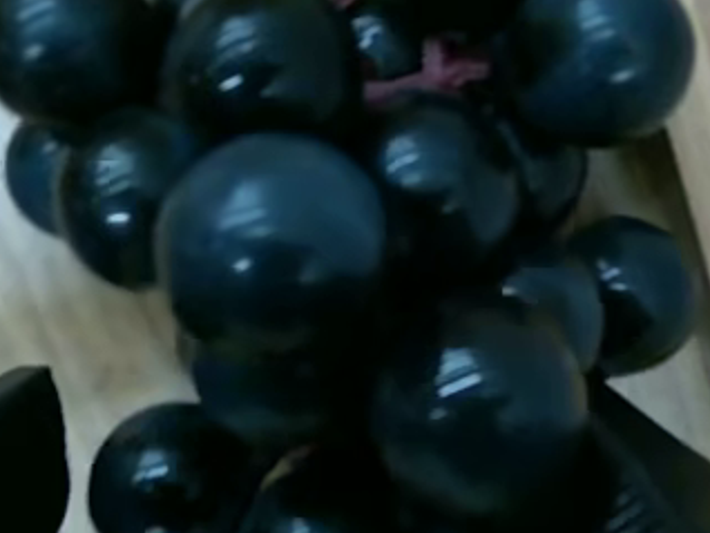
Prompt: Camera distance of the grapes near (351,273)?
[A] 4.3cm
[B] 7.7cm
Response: B

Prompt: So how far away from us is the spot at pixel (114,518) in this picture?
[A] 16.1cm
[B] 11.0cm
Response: B

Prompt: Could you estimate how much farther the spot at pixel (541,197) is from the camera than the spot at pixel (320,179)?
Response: 2.5cm

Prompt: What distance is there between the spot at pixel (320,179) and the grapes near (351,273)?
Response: 0.9cm

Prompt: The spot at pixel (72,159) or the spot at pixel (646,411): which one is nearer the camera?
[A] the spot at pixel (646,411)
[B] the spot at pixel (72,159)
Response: B

